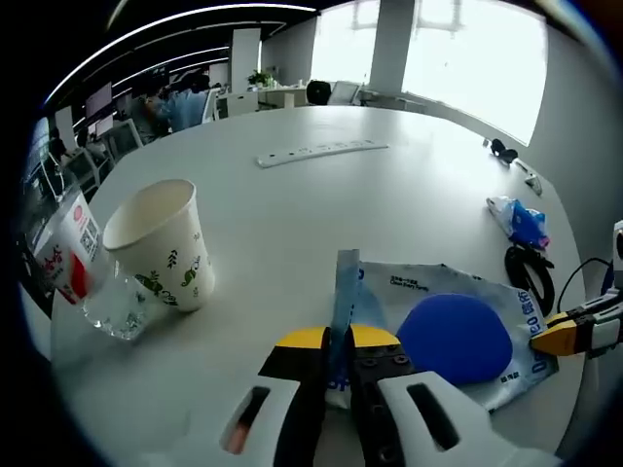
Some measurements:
Pick the farther one: pixel (x=473, y=116) or pixel (x=294, y=77).
Pixel (x=294, y=77).
Report the depth value at pixel (x=343, y=63). A rough figure will do. Say it as you would aloud.
One hundred four inches.
How far away from the viewer does pixel (x=325, y=142) sit? A rough figure will do. Say it as you would aloud.
Sixteen inches.
How far apart, point to point, are pixel (x=423, y=314) and pixel (x=473, y=116)? A rough figure will do. Say it as you would aloud.
Ninety-nine inches.
distance from camera to pixel (x=423, y=314)? A rough figure will do. Say it as you would aloud.
Five inches.
Camera-wise, pixel (x=368, y=225) or pixel (x=164, y=247), which is closer?
Pixel (x=164, y=247).
Distance from pixel (x=368, y=225) to pixel (x=294, y=77)? A rough figure will do. Say it as you would aloud.
Two hundred ten inches.
